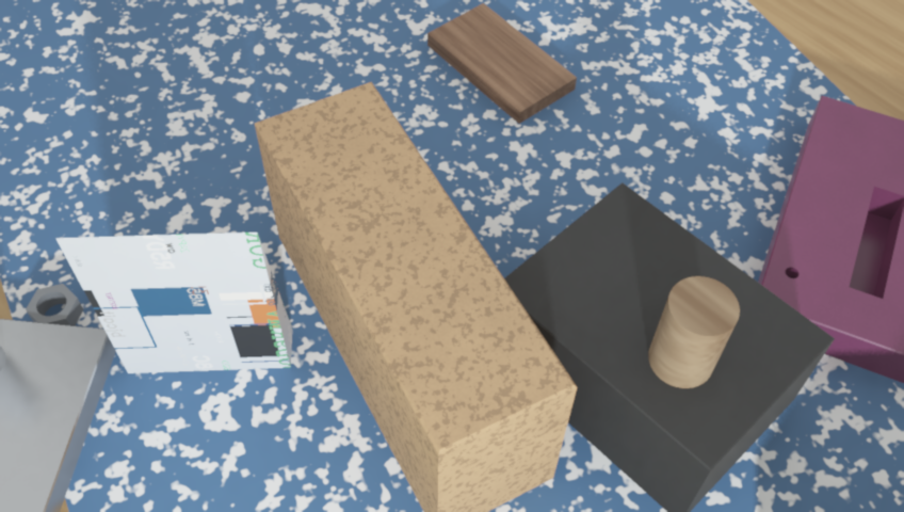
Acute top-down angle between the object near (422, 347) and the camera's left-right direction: 62°
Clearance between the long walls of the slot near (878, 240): 1.2 centimeters
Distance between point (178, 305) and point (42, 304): 7.8 centimeters
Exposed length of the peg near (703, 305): 3.2 centimeters
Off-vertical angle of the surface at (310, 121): 90°
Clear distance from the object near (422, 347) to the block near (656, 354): 0.5 centimeters
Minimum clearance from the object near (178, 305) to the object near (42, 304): 2.3 centimeters
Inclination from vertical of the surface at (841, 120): 90°
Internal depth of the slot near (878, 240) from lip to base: 1.5 centimeters
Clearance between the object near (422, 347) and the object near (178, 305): 1.2 centimeters
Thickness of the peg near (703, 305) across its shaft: 2.1 centimeters
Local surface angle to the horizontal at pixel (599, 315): 0°
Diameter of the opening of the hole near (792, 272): 0.5 centimeters
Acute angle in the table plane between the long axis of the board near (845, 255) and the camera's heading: 23°
